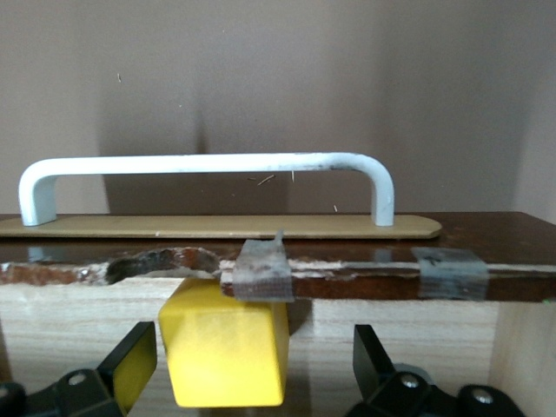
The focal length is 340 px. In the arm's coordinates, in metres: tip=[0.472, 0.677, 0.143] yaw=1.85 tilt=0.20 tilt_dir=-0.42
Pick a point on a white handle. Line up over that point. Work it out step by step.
White handle: at (205, 166)
Spot straight below the gripper: (258, 332)
Error right in the image ≈ -0.019 m
Error up in the image ≈ 0.081 m
Image right, in the arm's axes = (cos(yaw), sin(yaw)) = (cos(1.85), sin(1.85)) = (-0.276, 0.961)
Image up, in the arm's axes = (-sin(yaw), cos(yaw)) = (-0.961, -0.276)
Move = error right * image right + error up * image up = -0.019 * (-0.276, 0.961) + 0.081 * (-0.961, -0.276) = (-0.073, -0.041) m
Goal = tip + move = (0.472, 0.677) + (-0.073, -0.041) = (0.399, 0.636) m
Distance to move = sqrt((-0.073)^2 + (-0.041)^2) = 0.084 m
Lined up to begin with (within 0.02 m)? 0.084 >= 0.02, so no
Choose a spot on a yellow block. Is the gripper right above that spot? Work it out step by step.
Yellow block: at (228, 352)
Spot straight below the gripper: (258, 332)
Error right in the image ≈ -0.009 m
Error up in the image ≈ 0.007 m (measured in the arm's xy plane; from this camera angle, the point appears below the landing spot)
Image right, in the arm's axes = (cos(yaw), sin(yaw)) = (cos(1.85), sin(1.85)) = (-0.276, 0.961)
Image up, in the arm's axes = (-sin(yaw), cos(yaw)) = (-0.961, -0.276)
Move = error right * image right + error up * image up = -0.009 * (-0.276, 0.961) + 0.007 * (-0.961, -0.276) = (-0.004, -0.011) m
Goal = tip + move = (0.472, 0.677) + (-0.004, -0.011) = (0.468, 0.666) m
Distance to move = sqrt((-0.004)^2 + (-0.011)^2) = 0.012 m
Lined up (within 0.02 m)? 0.012 < 0.02, so yes
